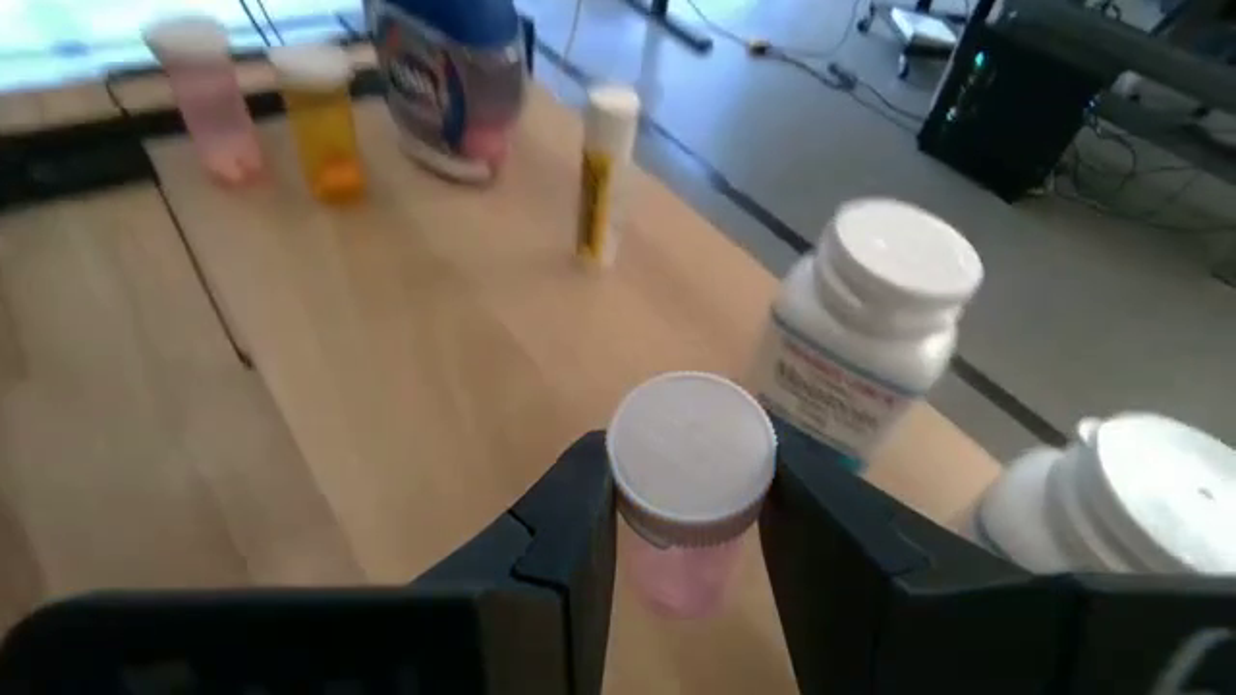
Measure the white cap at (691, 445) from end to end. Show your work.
Real size ~ 2.7 cm
Opposite edges: (691, 373), (691, 545)
Size in pixels = 545 - 373 = 172 px
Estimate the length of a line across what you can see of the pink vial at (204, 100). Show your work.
Real size ~ 2.3 cm
Opposite edges: (183, 111), (239, 85)
Size in pixels = sqrt((239 - 183)**2 + (111 - 85)**2) = 62 px
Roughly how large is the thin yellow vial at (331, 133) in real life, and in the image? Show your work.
Real size ~ 6.1 cm
Opposite edges: (305, 45), (351, 201)
Size in pixels = sqrt((351 - 305)**2 + (201 - 45)**2) = 163 px
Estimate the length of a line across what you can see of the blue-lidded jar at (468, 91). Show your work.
Real size ~ 6.0 cm
Opposite edges: (387, 91), (522, 91)
Size in pixels = 522 - 387 = 135 px
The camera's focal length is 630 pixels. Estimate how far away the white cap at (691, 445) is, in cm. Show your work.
Distance from the camera = focal length * real size / size in pixels = 630 * 2.7 / 172 = 9.9 cm
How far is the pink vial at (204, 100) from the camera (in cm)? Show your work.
Distance from the camera = focal length * real size / size in pixels = 630 * 2.3 / 62 = 23.4 cm
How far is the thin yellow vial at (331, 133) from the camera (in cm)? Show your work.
Distance from the camera = focal length * real size / size in pixels = 630 * 6.1 / 163 = 23.6 cm
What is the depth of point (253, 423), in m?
0.36
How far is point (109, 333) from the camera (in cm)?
38.4
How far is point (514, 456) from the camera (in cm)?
19.9
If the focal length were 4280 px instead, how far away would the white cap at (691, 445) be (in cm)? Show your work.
Distance from the camera = focal length * real size / size in pixels = 4280 * 2.7 / 172 = 67.2 cm
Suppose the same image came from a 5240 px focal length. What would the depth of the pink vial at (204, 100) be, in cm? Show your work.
Distance from the camera = focal length * real size / size in pixels = 5240 * 2.3 / 62 = 194.4 cm
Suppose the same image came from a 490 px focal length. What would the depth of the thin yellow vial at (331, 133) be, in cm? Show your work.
Distance from the camera = focal length * real size / size in pixels = 490 * 6.1 / 163 = 18.3 cm
